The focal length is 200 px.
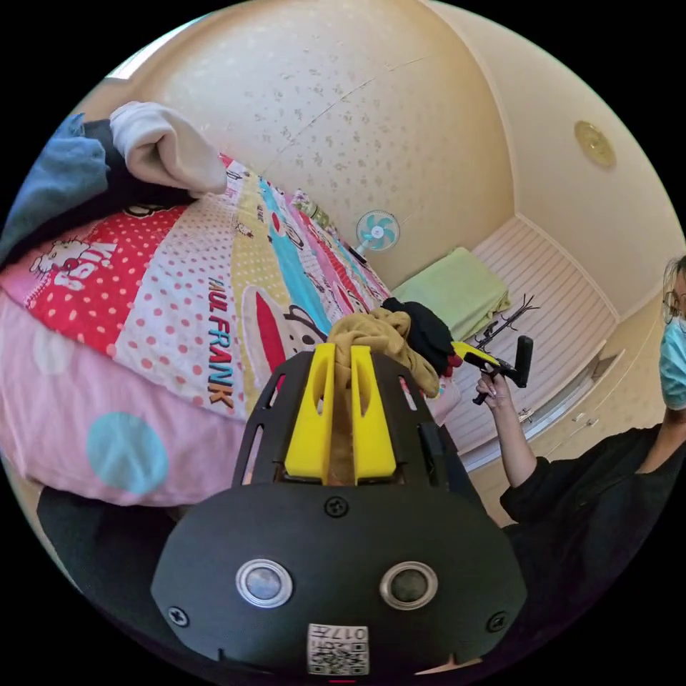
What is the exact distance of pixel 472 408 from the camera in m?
2.321

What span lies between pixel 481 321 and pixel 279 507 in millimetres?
2822

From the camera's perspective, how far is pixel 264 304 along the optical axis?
289 mm

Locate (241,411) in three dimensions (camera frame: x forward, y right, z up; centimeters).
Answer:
(17.0, -9.8, -5.7)

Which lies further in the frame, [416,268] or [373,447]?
[416,268]

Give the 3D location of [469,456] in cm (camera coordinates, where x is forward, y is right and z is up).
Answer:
(184.1, 138.5, -118.3)

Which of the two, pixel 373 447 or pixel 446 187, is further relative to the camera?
pixel 446 187

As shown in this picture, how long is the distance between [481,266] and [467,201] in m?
0.865

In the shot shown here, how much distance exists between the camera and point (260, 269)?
359mm

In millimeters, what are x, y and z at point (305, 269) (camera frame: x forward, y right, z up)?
(591, -128, 254)

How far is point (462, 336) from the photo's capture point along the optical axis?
229.9 centimetres

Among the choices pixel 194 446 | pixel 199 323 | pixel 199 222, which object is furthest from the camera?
pixel 199 222

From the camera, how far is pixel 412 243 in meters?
2.189

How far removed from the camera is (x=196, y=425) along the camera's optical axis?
0.132 m

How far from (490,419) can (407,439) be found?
9.553ft

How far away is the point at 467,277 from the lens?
7.376ft

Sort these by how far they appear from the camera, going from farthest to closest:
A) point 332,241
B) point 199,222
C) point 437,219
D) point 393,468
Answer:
point 437,219
point 332,241
point 199,222
point 393,468

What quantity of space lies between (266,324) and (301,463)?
9.21 inches

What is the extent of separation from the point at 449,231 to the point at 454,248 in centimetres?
34.5

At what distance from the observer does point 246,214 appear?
0.471 metres

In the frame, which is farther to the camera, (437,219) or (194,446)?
(437,219)

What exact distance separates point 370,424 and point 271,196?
1.391 metres

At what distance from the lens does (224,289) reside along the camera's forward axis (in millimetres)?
239
